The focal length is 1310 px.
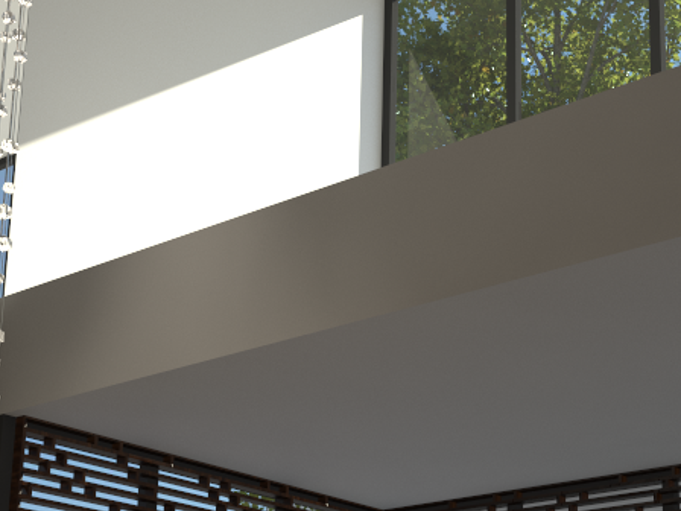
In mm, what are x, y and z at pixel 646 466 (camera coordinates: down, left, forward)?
(937, -1381, 5787)

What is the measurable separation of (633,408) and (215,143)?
269 centimetres

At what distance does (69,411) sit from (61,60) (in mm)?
1666

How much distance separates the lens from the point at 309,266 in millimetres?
4413

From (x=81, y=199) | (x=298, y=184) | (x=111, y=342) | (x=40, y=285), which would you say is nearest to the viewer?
(x=111, y=342)

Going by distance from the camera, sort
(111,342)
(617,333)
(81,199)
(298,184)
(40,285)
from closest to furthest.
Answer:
(617,333) → (111,342) → (40,285) → (81,199) → (298,184)

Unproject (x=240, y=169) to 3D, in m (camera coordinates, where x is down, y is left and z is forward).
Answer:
(-0.40, 0.48, 6.81)

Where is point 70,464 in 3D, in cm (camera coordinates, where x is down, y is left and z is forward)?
(87, 112, 556)

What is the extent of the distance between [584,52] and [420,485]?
243 cm

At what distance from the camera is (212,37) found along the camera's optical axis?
6.89m

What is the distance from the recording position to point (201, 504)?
6033mm

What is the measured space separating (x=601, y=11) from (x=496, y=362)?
3.08 m

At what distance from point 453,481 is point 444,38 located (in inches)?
108

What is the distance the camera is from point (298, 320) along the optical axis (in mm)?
4368

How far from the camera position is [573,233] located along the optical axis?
3.72 meters

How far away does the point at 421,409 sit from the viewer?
16.6ft

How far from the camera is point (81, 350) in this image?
510 centimetres

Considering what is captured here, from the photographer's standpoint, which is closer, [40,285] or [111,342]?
[111,342]

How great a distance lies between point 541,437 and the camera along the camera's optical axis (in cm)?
539

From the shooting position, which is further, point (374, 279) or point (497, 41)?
point (497, 41)

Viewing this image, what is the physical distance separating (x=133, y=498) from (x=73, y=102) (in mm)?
1741

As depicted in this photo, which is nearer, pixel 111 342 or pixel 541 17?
pixel 111 342

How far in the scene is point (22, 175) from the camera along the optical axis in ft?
19.0
